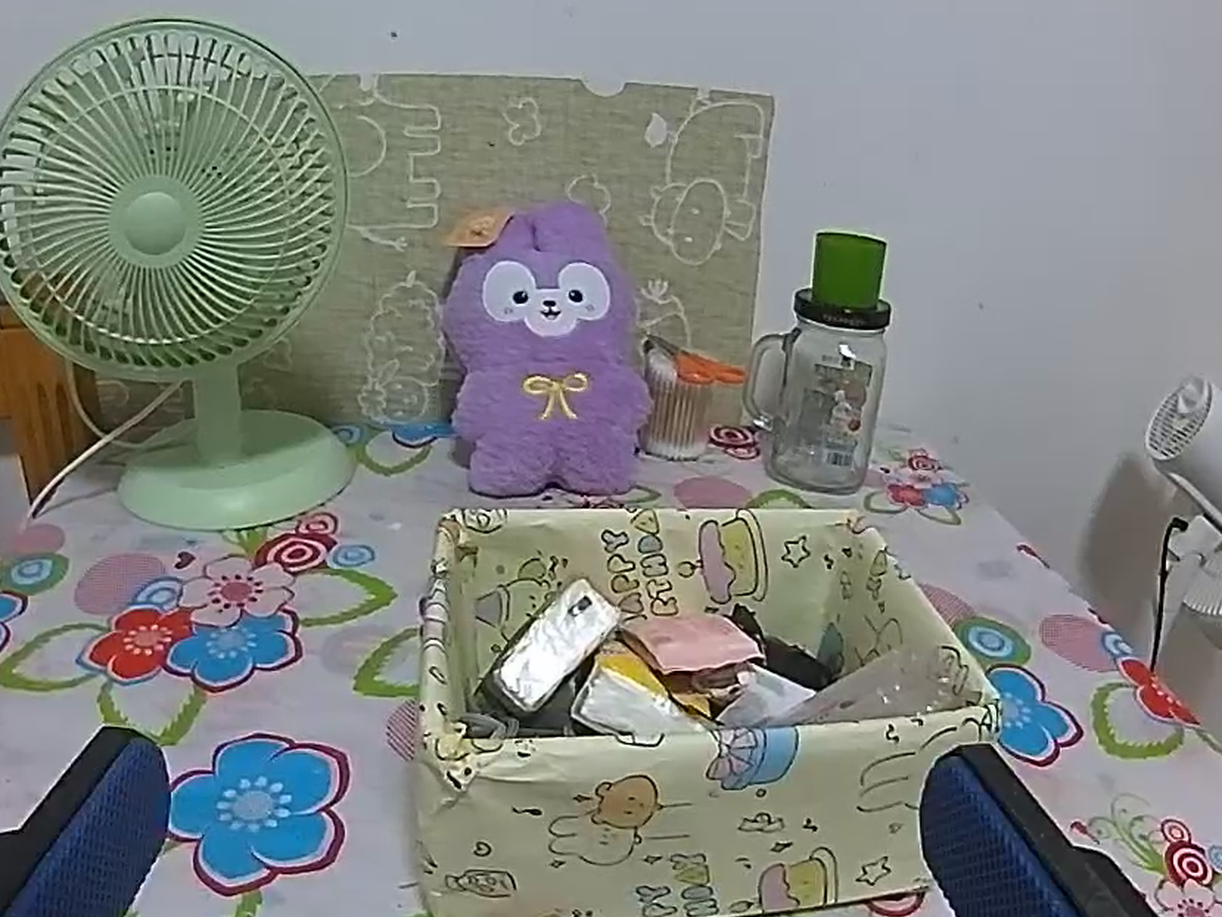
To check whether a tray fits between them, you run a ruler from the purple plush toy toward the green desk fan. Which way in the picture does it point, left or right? left
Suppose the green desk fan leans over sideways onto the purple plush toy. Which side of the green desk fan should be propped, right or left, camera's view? right
